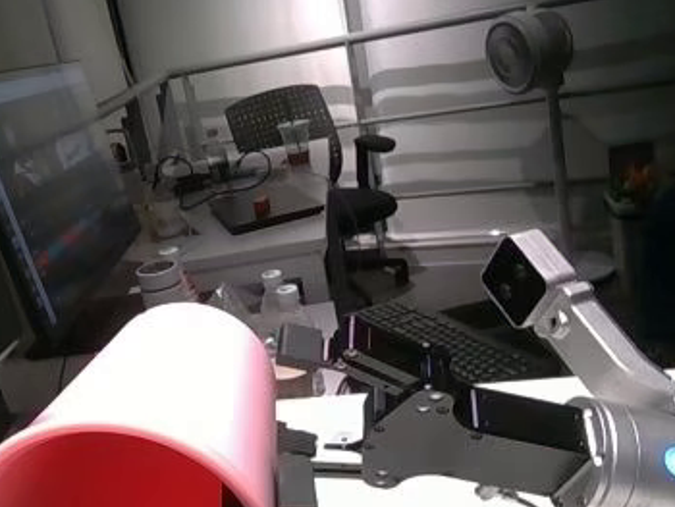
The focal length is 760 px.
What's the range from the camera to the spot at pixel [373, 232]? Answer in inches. 132.8 inches
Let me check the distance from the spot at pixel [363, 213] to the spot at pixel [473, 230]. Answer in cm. 57.2 centimeters
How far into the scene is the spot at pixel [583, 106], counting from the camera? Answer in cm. 309.8 centimeters
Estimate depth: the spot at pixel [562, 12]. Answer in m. 2.981 meters
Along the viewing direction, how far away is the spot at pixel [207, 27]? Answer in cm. 317.5 centimeters
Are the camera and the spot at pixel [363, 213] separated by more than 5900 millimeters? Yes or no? no
